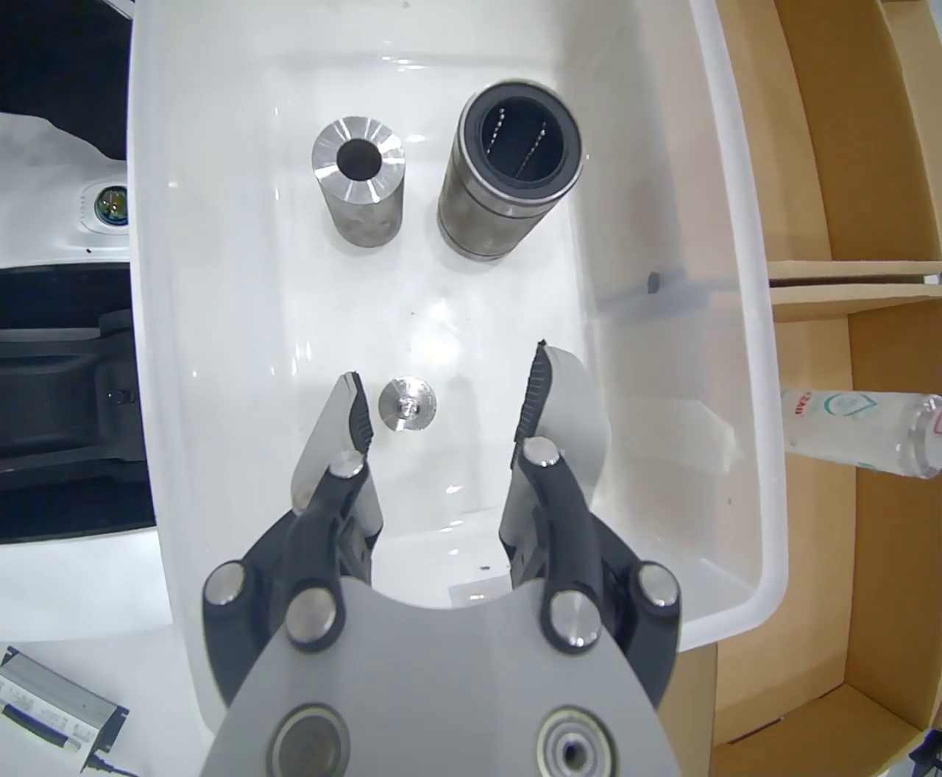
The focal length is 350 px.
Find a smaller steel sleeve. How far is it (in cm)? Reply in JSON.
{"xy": [360, 180], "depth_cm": 15.0}
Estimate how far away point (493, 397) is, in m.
0.203
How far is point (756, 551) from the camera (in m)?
0.122
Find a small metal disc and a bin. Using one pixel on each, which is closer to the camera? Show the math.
Small metal disc: pixel (406, 405), depth ≈ 19.0 cm
Bin: pixel (661, 367), depth ≈ 16.0 cm
Comparison: 16.0 < 19.0
Answer: bin
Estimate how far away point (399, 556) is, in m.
0.192
